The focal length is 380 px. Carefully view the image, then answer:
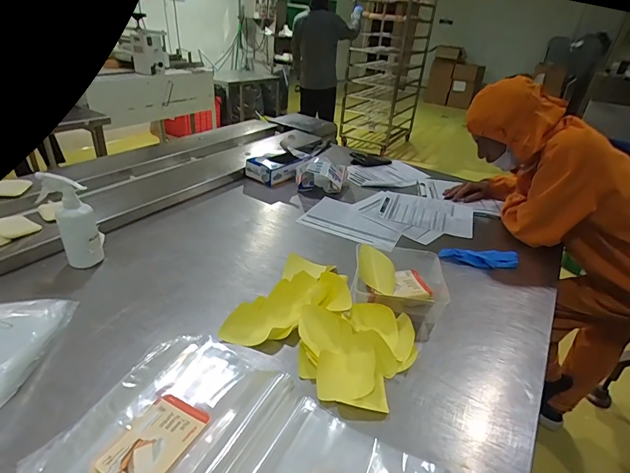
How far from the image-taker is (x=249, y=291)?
854 mm

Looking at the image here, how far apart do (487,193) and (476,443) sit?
889 mm

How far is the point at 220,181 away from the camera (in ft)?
4.393

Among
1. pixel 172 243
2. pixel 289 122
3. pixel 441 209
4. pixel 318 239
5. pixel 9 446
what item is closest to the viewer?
pixel 9 446

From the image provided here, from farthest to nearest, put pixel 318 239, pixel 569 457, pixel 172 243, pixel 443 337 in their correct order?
pixel 569 457
pixel 318 239
pixel 172 243
pixel 443 337

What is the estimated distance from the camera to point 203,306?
0.791m

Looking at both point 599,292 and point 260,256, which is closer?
point 260,256

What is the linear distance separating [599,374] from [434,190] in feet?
2.949

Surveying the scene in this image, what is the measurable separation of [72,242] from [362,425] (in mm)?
704

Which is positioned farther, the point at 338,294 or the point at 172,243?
the point at 172,243

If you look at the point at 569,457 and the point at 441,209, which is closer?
the point at 441,209

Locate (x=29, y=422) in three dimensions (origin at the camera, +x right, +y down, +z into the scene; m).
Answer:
(-0.416, 0.271, 0.560)

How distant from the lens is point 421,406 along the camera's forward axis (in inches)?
24.35

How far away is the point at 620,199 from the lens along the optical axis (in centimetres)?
92.6

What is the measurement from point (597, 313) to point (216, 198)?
3.944 ft

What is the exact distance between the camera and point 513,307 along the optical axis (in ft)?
2.796

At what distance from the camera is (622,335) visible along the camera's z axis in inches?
46.65

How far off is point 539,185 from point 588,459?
3.565ft

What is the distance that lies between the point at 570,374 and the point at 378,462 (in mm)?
1230

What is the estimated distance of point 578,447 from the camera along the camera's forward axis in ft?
4.655

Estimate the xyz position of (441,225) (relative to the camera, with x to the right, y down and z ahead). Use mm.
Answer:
(381, -33, 1155)

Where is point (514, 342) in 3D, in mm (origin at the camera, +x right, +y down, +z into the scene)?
(392, 209, 756)

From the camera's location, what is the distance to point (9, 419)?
0.562m
